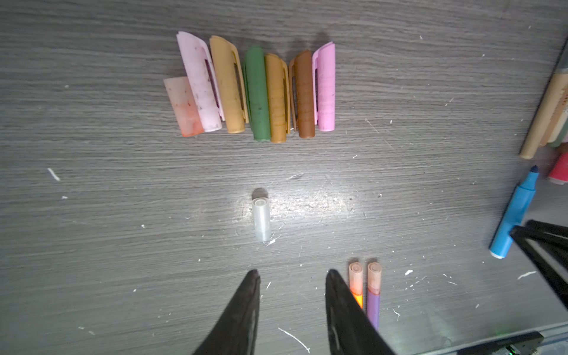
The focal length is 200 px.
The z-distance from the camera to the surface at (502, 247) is 0.264 meters.
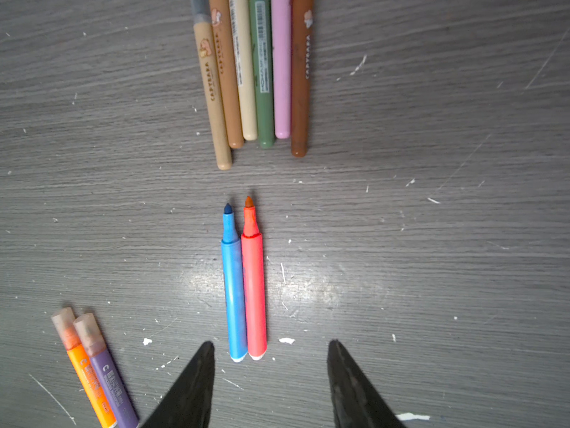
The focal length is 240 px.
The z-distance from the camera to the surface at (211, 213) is 0.179 meters.
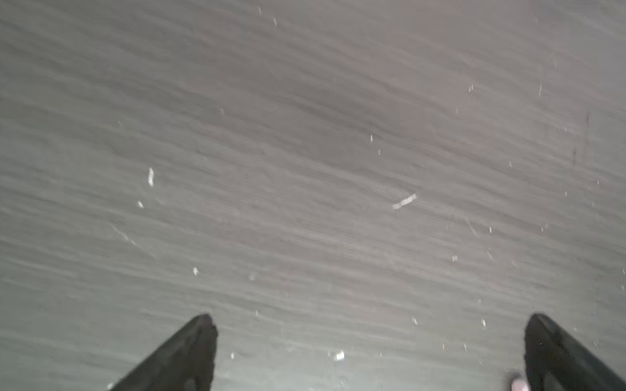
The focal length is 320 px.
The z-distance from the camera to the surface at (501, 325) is 0.261 meters.
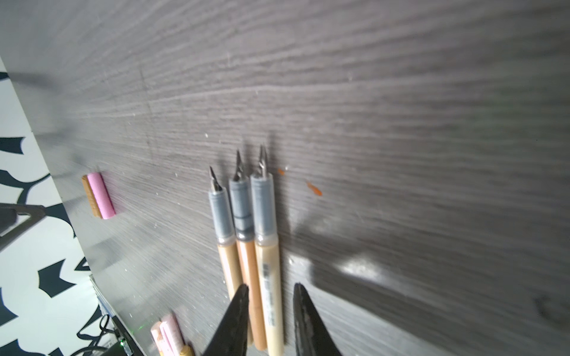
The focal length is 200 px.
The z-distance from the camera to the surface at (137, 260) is 0.272 meters.
